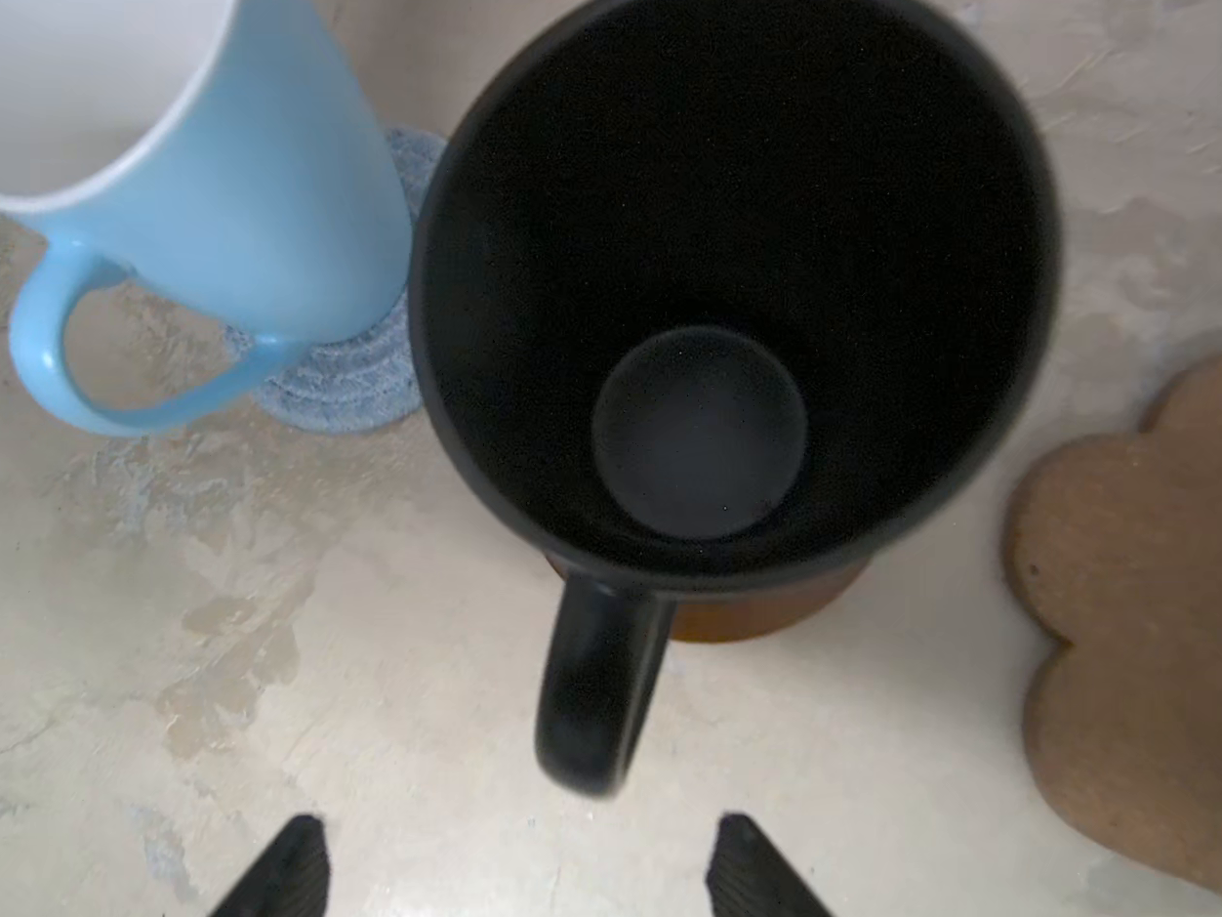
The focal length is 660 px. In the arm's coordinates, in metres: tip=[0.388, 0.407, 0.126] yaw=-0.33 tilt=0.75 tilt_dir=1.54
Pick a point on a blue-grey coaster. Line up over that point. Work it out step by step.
Blue-grey coaster: pixel (350, 387)
Spot straight below the gripper: (605, 762)
Error right in the picture ≈ -0.081 m
Error up in the picture ≈ 0.112 m
Picture right, in the arm's axes = (cos(yaw), sin(yaw)) = (cos(-0.33), sin(-0.33)) = (0.946, -0.324)
Picture up, in the arm's axes = (-sin(yaw), cos(yaw)) = (0.324, 0.946)
Move = error right × picture right + error up × picture up = -0.081 × (0.946, -0.324) + 0.112 × (0.324, 0.946) = (-0.040, 0.132) m
Goal = tip + move = (0.388, 0.407) + (-0.040, 0.132) = (0.348, 0.539) m
Length of the move = √((-0.040)² + 0.132²) = 0.138 m
Lined up already (within 0.02 m)? 0.138 ≥ 0.02, so no
